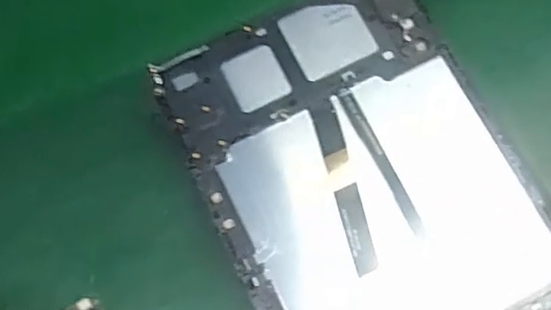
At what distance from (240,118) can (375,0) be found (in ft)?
0.32

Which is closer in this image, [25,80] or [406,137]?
[406,137]

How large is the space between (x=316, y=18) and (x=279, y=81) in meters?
0.04

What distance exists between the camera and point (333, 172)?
0.31 meters

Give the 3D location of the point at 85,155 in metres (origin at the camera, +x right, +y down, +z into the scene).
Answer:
(-0.106, 0.002, 0.374)

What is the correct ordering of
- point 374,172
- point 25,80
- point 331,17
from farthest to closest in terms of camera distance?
point 25,80 → point 331,17 → point 374,172

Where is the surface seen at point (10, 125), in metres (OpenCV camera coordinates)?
(-0.151, -0.015, 0.392)

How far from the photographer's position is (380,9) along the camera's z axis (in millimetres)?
332

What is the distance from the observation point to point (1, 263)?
35.5 centimetres

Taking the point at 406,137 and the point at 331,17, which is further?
the point at 331,17

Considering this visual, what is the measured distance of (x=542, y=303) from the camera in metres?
0.26

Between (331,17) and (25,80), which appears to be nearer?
(331,17)

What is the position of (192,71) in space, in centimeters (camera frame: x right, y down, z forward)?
(-4.1, -4.3, 34.0)

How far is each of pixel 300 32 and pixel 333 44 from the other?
0.76 inches

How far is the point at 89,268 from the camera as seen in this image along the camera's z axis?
1.123 feet

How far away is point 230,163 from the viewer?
1.047 feet

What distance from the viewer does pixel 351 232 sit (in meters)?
0.29

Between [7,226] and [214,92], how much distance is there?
0.14m

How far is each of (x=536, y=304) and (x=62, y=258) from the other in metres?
0.25

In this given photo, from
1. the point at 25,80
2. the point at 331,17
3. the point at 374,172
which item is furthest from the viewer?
the point at 25,80

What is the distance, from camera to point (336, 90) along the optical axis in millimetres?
323

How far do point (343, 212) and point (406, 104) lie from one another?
67 mm

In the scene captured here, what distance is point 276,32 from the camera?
0.34 metres
